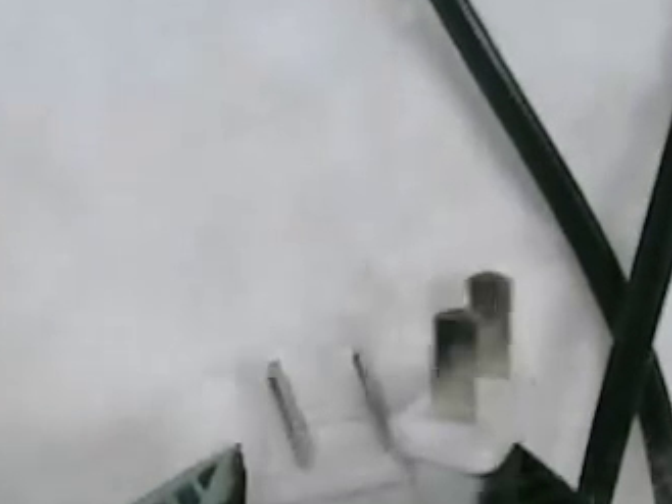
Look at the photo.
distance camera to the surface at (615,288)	5.1 in
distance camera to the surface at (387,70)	5.0 in
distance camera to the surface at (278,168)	5.2 in
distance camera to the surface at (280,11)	5.0 in
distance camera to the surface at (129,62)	5.2 in
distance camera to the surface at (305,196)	5.3 in
